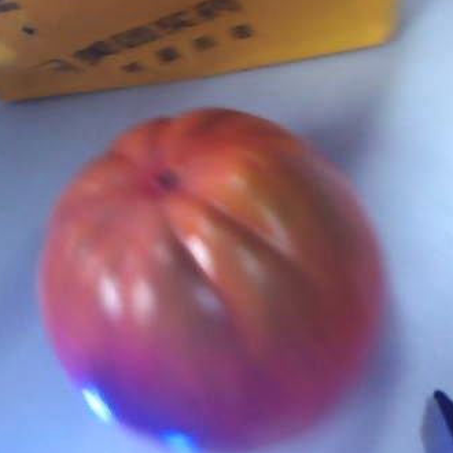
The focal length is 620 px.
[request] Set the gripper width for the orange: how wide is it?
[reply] roughly 7.2 cm
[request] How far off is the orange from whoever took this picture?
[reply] Depth: 11.1 cm.
